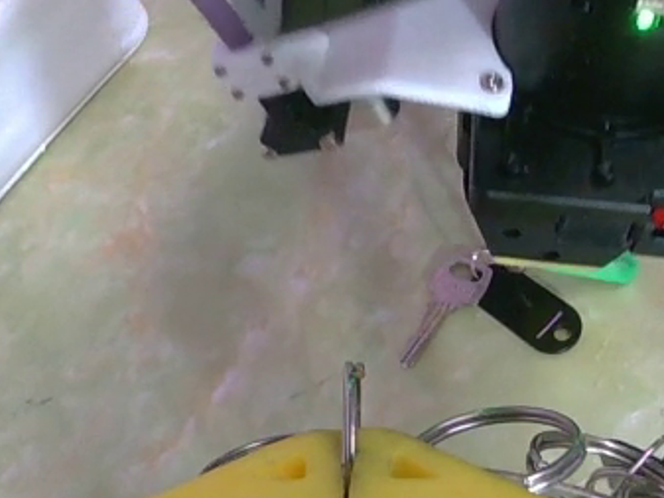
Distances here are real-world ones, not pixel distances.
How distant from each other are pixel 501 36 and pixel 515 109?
0.063 feet

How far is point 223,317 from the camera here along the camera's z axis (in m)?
0.338

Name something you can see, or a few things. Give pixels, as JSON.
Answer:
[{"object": "keyring", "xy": [349, 398]}]

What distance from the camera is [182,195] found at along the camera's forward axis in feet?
1.277

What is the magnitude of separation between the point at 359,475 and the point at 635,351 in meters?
0.231

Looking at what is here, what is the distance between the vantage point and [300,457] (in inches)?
3.33

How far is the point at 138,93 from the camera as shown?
17.67 inches

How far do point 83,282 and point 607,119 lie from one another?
0.265 metres

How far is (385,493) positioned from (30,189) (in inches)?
15.24

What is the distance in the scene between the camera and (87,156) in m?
0.425

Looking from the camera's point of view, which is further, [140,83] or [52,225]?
[140,83]

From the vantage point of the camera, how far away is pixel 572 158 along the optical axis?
191mm

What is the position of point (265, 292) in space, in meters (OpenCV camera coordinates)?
(-0.029, 0.018, 0.341)

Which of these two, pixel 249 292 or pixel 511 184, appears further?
pixel 249 292

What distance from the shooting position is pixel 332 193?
36.6 cm

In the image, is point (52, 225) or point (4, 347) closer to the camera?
point (4, 347)

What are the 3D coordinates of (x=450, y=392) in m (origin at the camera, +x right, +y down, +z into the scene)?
(0.044, 0.053, 0.293)

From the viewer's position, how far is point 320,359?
1.033 feet
